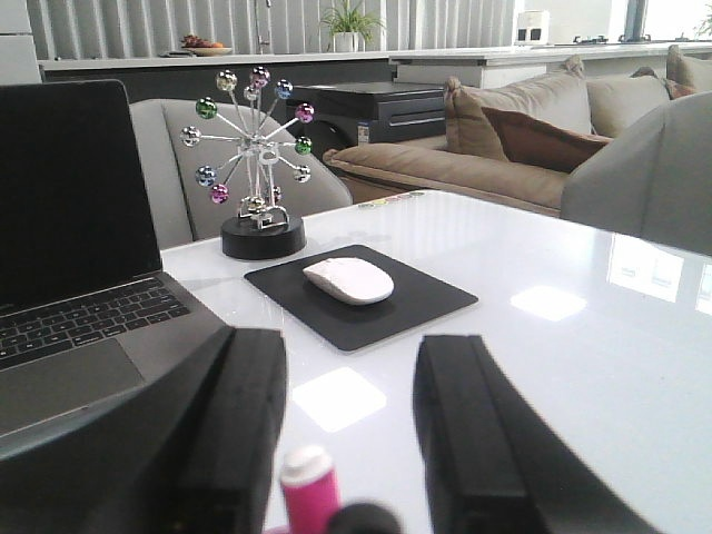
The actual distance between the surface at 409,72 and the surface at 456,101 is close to 79 centimetres.
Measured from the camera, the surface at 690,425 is 36 centimetres away.
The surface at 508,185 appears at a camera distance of 129 centimetres.
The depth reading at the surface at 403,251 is 67 centimetres.
